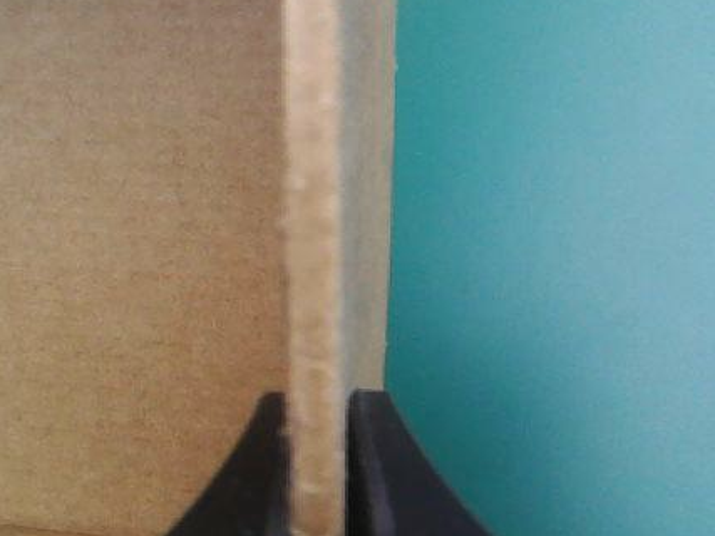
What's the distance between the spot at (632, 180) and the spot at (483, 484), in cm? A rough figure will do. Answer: 15 cm
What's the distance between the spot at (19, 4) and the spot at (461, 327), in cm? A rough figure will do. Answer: 27 cm
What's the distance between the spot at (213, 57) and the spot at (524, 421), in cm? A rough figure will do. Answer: 26 cm
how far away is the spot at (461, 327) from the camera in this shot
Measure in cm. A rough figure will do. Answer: 40 cm
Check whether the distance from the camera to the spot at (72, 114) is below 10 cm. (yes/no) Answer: no
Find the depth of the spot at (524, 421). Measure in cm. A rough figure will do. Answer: 38 cm
